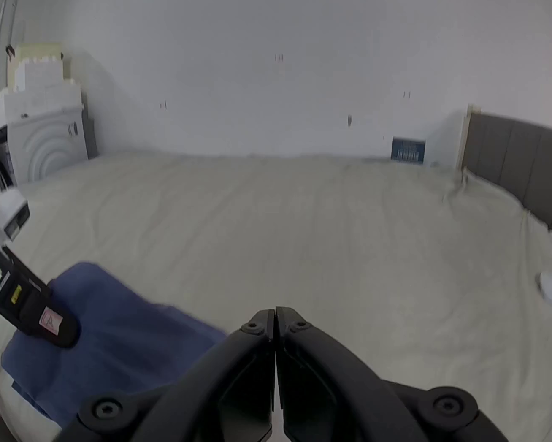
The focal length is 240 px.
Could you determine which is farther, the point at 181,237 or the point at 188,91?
the point at 188,91

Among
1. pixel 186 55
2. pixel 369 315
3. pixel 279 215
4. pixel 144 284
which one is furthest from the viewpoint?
pixel 186 55

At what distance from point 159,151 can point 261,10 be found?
0.919 m

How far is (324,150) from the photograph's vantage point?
1106mm

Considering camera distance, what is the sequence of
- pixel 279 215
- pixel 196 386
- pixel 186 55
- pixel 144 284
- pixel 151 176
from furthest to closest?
1. pixel 186 55
2. pixel 151 176
3. pixel 279 215
4. pixel 144 284
5. pixel 196 386

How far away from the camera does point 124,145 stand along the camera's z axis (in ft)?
4.190

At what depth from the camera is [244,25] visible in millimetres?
878

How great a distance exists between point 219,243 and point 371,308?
0.279 m

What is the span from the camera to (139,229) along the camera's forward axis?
18.19 inches

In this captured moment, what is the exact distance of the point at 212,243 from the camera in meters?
0.432

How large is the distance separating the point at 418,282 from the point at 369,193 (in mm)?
348

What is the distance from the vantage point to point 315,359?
6.8 cm

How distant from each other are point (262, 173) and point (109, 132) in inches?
47.92

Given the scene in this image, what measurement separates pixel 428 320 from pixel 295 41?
114.4cm

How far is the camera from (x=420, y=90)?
0.884 metres

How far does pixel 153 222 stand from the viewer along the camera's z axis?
0.489m

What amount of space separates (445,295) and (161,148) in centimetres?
142.3

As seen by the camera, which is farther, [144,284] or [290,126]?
[290,126]

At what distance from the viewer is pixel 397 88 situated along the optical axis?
0.905m

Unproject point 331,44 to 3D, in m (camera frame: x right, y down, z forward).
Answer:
(0.251, -0.791, 0.870)

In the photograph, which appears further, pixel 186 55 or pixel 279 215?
pixel 186 55

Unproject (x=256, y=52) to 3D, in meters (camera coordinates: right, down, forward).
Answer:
(-0.093, -0.785, 0.938)

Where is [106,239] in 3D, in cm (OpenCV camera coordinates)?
(-35.4, 4.5, 42.2)
